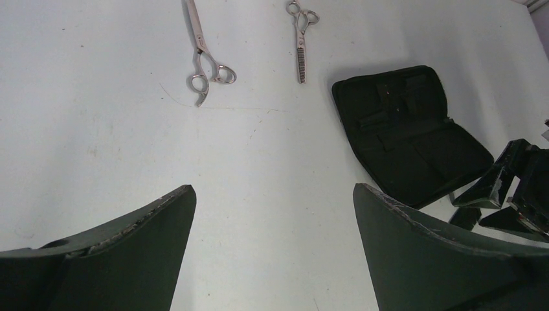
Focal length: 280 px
Along the tool axis, the silver scissors at (202, 50) sits beyond the tool tip by 10.2 in.
Along the gripper's pointing direction, the black pouch at (420, 155) lies ahead of the fingertips by 7.3 in.
Relative to my fingers, the black pouch at (420, 155) is on my right.
